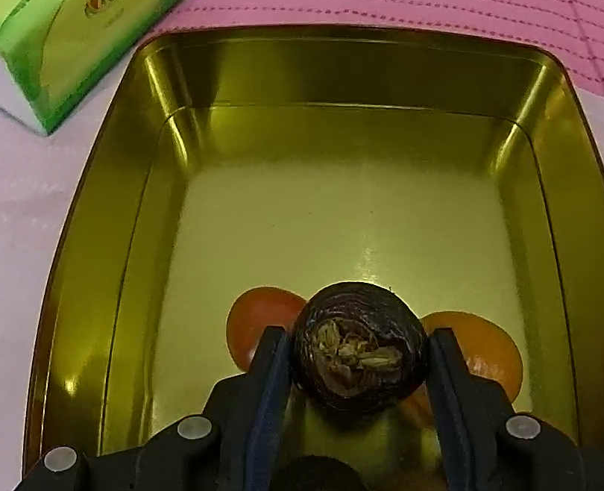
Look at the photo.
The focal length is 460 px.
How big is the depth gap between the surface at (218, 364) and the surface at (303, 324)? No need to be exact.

roughly 4cm

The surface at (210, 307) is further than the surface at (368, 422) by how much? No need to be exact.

roughly 2cm

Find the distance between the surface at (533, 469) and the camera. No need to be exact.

roughly 6cm

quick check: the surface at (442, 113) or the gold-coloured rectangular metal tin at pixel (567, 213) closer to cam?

the gold-coloured rectangular metal tin at pixel (567, 213)

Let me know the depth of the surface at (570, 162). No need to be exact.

roughly 15cm

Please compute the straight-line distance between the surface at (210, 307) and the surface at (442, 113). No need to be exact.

roughly 13cm

